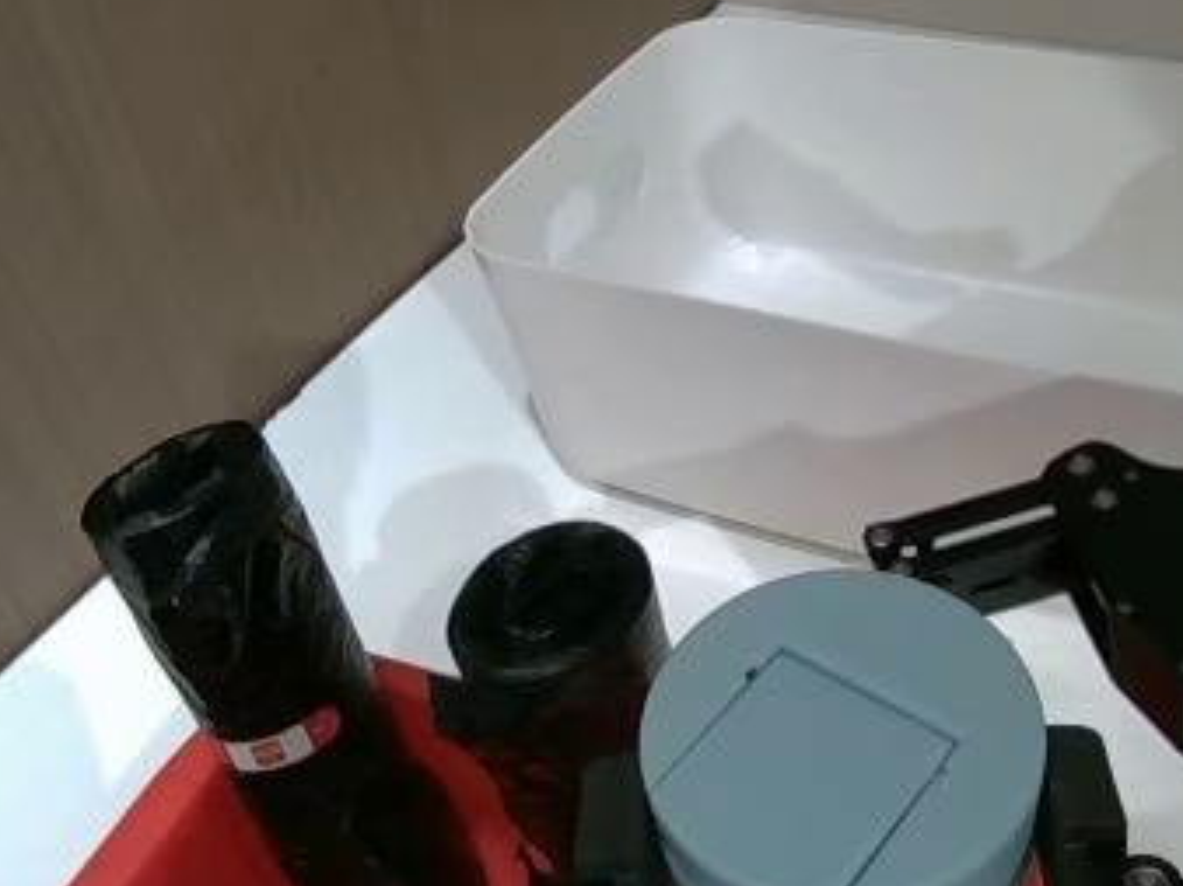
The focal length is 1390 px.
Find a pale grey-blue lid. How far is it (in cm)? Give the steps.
Location: (841, 747)
Edges: (658, 832), (1045, 735)
Apparent size = √((1045 − 658)² + (832 − 735)²) = 399 px
Physical size ≈ 4.9 cm
Depth = focal length × physical size / apparent size = 1390 × 4.9 / 399 = 17.1 cm
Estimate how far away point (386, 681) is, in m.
0.400
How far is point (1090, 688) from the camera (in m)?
0.455
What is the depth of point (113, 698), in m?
0.501
